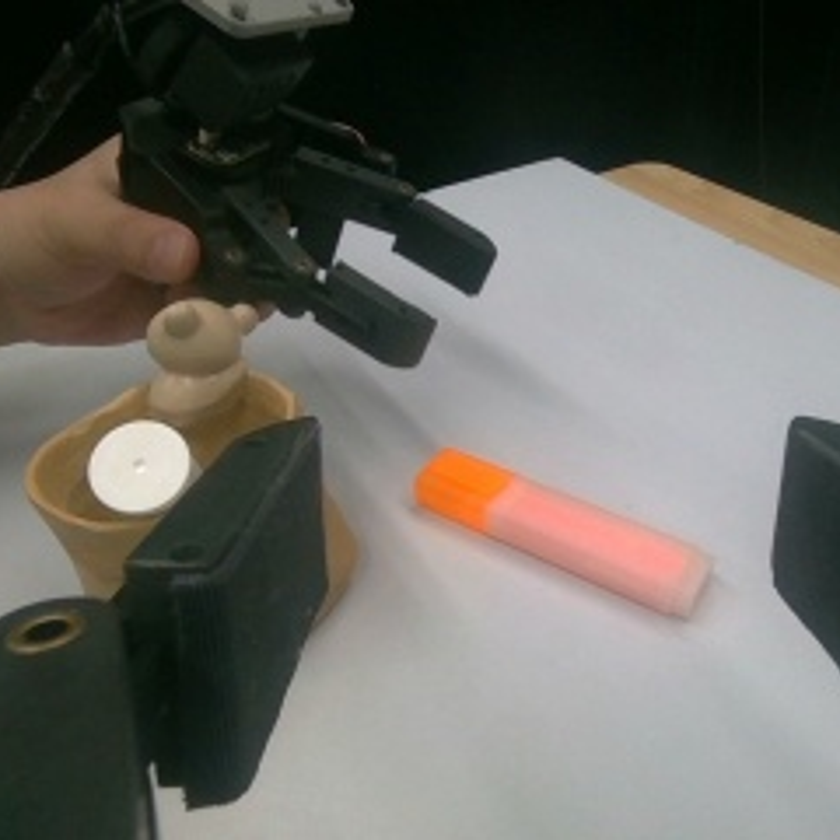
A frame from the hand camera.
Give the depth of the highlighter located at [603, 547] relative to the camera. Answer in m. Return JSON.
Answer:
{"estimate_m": 0.263}
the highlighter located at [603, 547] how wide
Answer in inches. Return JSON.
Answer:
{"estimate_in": 1.0}
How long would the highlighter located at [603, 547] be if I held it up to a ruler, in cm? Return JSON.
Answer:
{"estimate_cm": 11.1}
